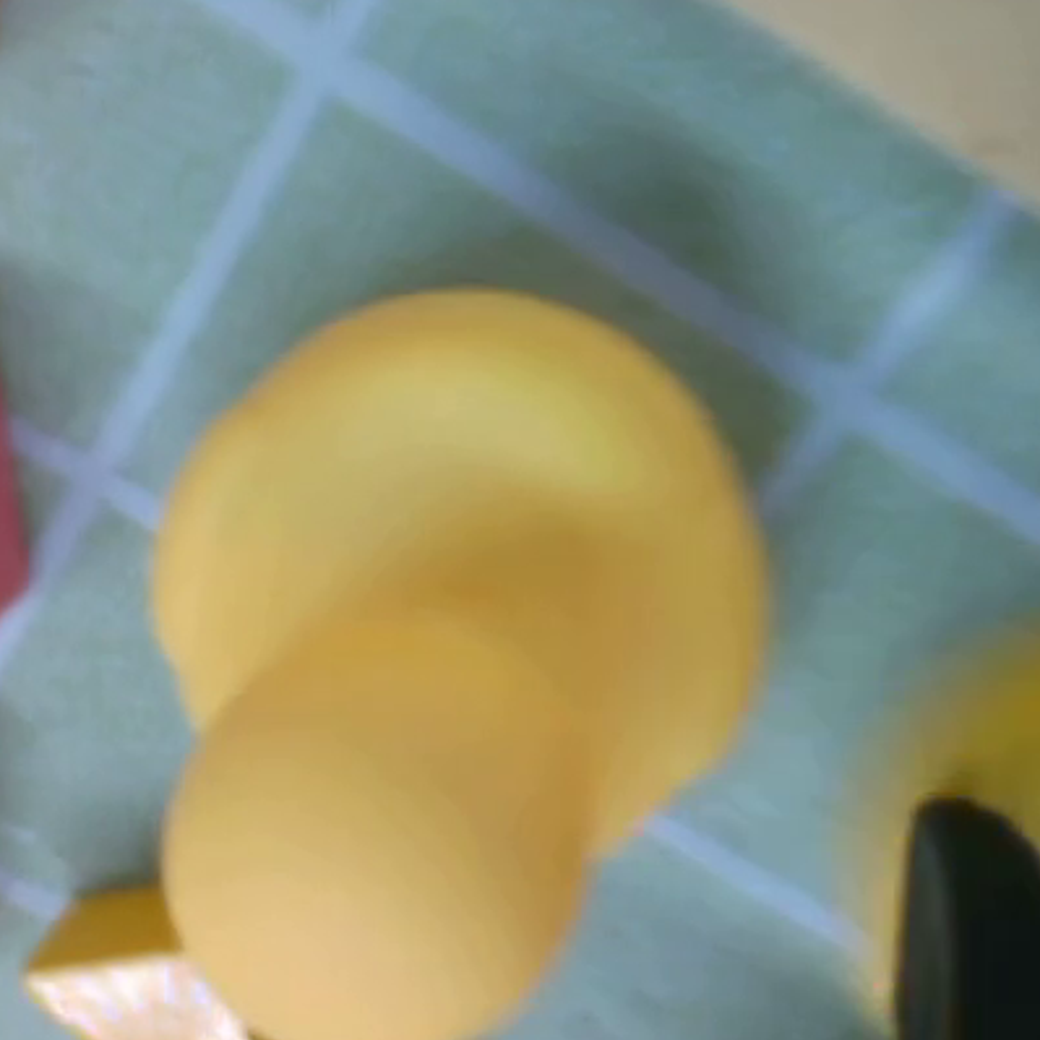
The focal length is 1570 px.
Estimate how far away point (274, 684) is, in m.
0.108
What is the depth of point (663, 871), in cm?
14.4
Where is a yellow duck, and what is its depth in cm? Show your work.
Location: (462, 577)
Edges: (186, 942), (653, 360)
Size in pixels = sqrt((653 - 186)**2 + (942 - 360)**2) = 746 px
Physical size ~ 5.2 cm
Distance from the camera = focal length * physical size / size in pixels = 1570 * 5.2 / 746 = 10.9 cm
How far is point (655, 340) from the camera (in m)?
0.127
